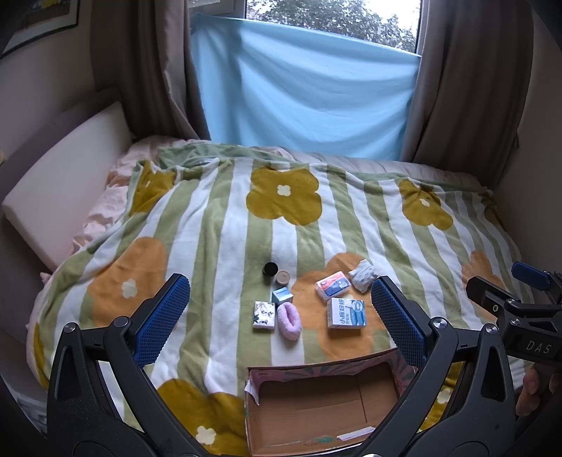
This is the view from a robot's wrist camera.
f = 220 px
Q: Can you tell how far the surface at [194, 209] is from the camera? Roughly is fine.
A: 25 inches
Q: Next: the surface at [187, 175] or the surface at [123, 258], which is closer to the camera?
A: The surface at [123, 258]
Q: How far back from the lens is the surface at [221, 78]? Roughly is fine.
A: 32 inches
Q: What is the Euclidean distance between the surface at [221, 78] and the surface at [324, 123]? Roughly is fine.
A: 22 inches
